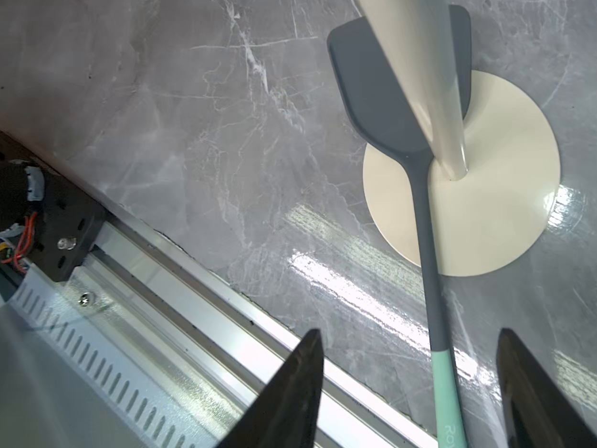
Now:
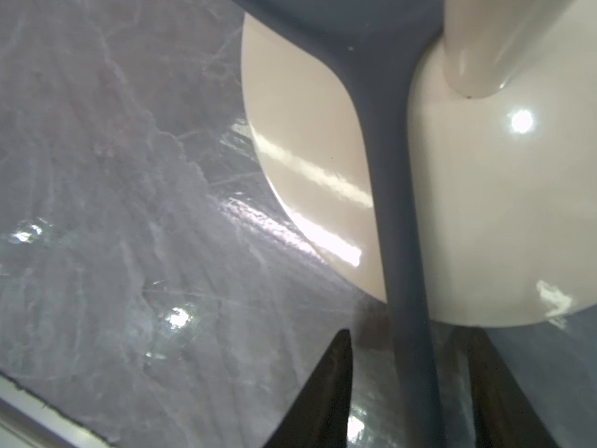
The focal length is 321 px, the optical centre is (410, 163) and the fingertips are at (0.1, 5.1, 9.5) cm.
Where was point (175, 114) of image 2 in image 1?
[336, 176]
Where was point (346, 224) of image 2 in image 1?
[407, 245]
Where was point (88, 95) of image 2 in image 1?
[300, 168]
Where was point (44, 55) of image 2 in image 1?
[284, 152]
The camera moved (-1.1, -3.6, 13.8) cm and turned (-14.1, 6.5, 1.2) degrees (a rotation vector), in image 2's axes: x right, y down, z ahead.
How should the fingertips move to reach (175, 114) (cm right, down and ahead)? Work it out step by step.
In image 1: (336, 176)
Lens distortion: small
Corrected for the turn = (336, 176) rotated by (14.1, -6.5, -1.2) degrees = (294, 97)
Parallax in x = 294 - 175 = 119 px
Pixels from centre = 294 - 410 = -116 px
Depth = (focal length * move right - pixels from centre * move ahead) / parallax = (321 * (-1.1) - (-116) * 13.8) / 119 = (-353.1 - (-1600.8)) / 119 = 1247.7 / 119 = 10.5 cm
Right of the camera = (x - centre x) * depth / focal length = (175 - 410) * 10.5 / 321 = -7.7 cm
Down from the camera = (y - centre y) * depth / focal length = (114 - 163) * 10.5 / 321 = -1.6 cm
From the fingertips = (right, down, depth) - fingertips = (-7.7, -1.6, 10.5) - (0.1, 5.1, 9.5) = (-7.8, -6.7, 1.0) cm
Is that point where the fingertips would close? no
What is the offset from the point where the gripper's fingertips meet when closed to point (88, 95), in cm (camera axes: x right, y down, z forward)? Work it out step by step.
In image 1: (300, 168)
Lens distortion: small
Corrected for the turn = (300, 168) rotated by (14.1, -6.5, -1.2) degrees = (253, 89)
Parallax in x = 253 - 88 = 165 px
Pixels from centre = 253 - 410 = -157 px
Depth = (focal length * move right - pixels from centre * move ahead) / parallax = (321 * (-1.1) - (-157) * 13.8) / 165 = (-353.1 - (-2166.6)) / 165 = 1813.5 / 165 = 11.0 cm
Right of the camera = (x - centre x) * depth / focal length = (88 - 410) * 11.0 / 321 = -11.0 cm
Down from the camera = (y - centre y) * depth / focal length = (95 - 163) * 11.0 / 321 = -2.3 cm
From the fingertips = (right, down, depth) - fingertips = (-11.0, -2.3, 11.0) - (0.1, 5.1, 9.5) = (-11.1, -7.4, 1.5) cm
Is that point where the fingertips would close? no
